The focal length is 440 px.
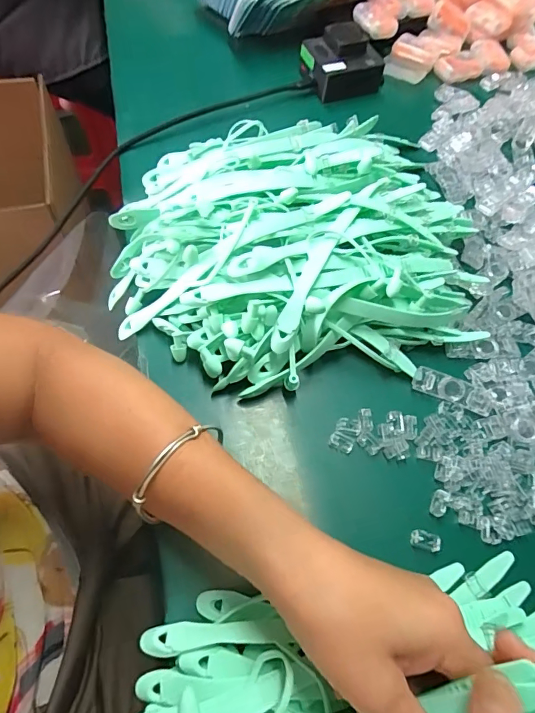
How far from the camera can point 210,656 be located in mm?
244

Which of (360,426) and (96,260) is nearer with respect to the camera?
(360,426)

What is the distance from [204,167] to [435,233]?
213mm

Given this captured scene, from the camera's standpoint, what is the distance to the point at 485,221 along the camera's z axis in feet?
1.375

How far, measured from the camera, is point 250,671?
0.775 ft

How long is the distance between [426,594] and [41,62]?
112.4 cm

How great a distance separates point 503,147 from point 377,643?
1.685 ft

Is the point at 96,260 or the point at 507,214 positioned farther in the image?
the point at 96,260

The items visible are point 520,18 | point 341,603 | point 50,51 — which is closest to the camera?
point 341,603

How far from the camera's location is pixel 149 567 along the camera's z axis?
1.512ft

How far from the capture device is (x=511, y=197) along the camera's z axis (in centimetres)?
42.2

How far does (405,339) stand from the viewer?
13.92 inches

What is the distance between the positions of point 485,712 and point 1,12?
3.721 ft

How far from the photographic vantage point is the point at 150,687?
0.800 ft

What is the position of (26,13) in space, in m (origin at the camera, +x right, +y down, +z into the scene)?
(-0.434, -0.617, 0.798)

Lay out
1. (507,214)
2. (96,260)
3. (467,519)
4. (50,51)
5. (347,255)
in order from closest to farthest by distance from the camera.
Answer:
1. (467,519)
2. (347,255)
3. (507,214)
4. (96,260)
5. (50,51)

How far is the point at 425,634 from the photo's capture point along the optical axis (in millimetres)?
192

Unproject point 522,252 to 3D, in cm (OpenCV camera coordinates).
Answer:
(22.4, -9.1, 38.8)

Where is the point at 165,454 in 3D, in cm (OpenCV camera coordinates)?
(-5.5, 5.2, 23.8)

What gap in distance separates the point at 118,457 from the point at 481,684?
19.5cm

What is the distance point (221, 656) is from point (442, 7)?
2.378 ft

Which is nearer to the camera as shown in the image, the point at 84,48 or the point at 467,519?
the point at 467,519

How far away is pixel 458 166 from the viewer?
1.499 feet
